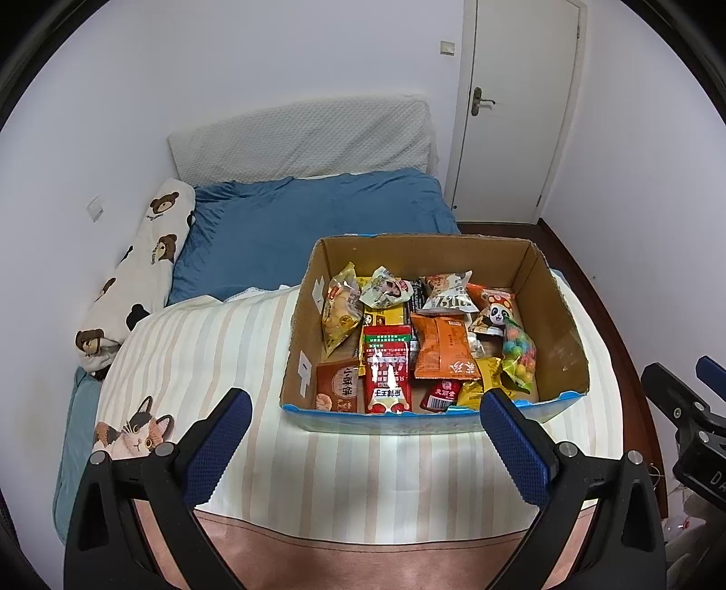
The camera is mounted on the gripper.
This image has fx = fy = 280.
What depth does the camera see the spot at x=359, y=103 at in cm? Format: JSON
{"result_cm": 117}

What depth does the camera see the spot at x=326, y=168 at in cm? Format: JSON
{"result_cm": 143}

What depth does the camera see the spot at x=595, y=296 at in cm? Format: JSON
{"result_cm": 141}

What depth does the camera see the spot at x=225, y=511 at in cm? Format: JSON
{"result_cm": 25}

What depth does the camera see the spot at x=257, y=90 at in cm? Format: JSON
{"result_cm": 107}

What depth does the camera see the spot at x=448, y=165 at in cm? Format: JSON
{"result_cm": 156}

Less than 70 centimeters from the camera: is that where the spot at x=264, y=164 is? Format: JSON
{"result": false}

